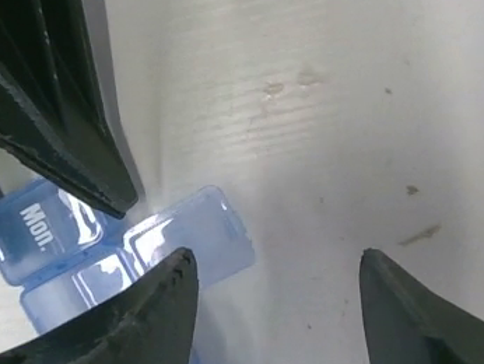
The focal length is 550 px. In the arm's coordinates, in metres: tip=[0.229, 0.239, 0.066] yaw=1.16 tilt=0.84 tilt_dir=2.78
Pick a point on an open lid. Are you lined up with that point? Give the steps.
Open lid: pixel (202, 229)
Spot straight below the gripper: (287, 239)
Error right in the picture ≈ -0.029 m
Error up in the picture ≈ 0.004 m
Picture right, in the arm's axes = (cos(yaw), sin(yaw)) = (cos(1.16), sin(1.16)) = (0.399, 0.917)
Picture up, in the arm's axes = (-sin(yaw), cos(yaw)) = (-0.917, 0.399)
Move = error right × picture right + error up × picture up = -0.029 × (0.399, 0.917) + 0.004 × (-0.917, 0.399) = (-0.015, -0.025) m
New position = tip + move = (0.229, 0.239) + (-0.015, -0.025) = (0.214, 0.214) m
Distance to move = √((-0.015)² + (-0.025)²) = 0.029 m
Lined up (within 0.02 m)? 0.029 ≥ 0.02, so no
